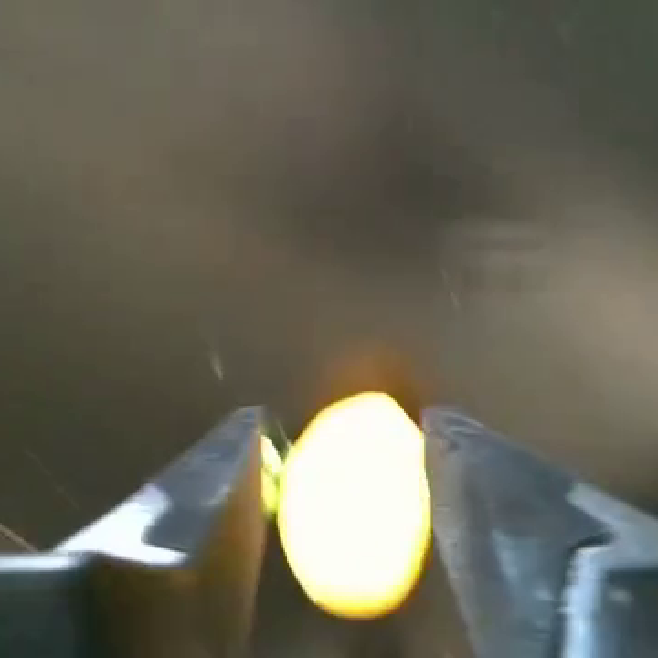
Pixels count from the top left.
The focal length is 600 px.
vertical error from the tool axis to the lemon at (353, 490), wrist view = Down: 0.06 m
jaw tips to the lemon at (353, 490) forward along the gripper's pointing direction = 0.07 m
